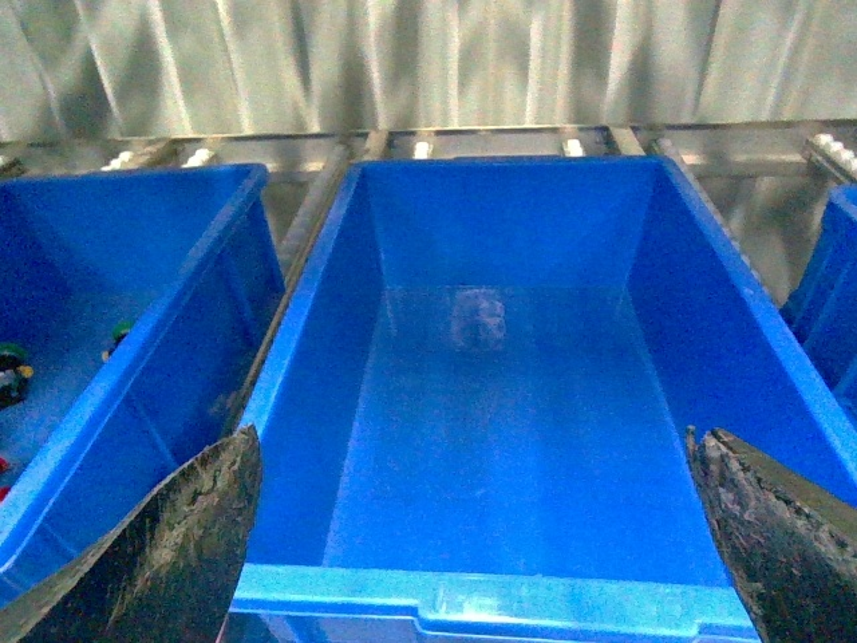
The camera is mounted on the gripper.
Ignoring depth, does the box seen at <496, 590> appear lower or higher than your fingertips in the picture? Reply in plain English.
In the picture, the box seen at <496, 590> appears lower than the fingertips.
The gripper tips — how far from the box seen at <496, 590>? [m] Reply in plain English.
The box seen at <496, 590> is located 0.160 m from the end effector's fingertips.
